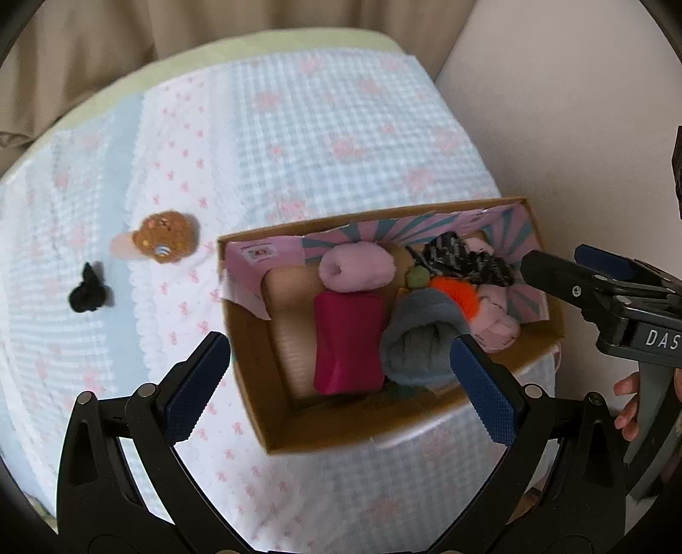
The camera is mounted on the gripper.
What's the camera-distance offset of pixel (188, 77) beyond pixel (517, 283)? approx. 74 mm
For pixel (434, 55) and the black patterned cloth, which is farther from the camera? pixel (434, 55)
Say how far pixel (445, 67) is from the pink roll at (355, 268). approx. 661 mm
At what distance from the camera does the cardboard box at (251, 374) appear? approx. 182 mm
